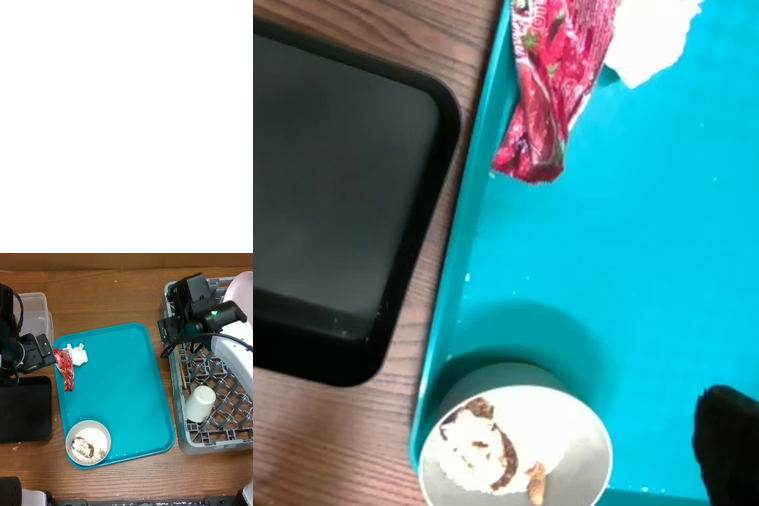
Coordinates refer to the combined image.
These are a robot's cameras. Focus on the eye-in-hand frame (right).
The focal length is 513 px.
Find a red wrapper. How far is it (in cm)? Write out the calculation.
Position in the image: (547, 83)
Opposite edges: (514, 58), (600, 67)
Size in the image = √((600 − 514)² + (67 − 58)²) = 86 px
Real size ≈ 4.6 cm
Depth = focal length × real size / size in the image = 513 × 4.6 / 86 = 27.4 cm
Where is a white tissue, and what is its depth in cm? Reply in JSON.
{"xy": [649, 19], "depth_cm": 25.8}
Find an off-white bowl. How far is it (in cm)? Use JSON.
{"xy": [516, 446], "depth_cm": 34.7}
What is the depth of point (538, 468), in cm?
35.3
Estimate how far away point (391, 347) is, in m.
0.342
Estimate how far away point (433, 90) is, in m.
0.291
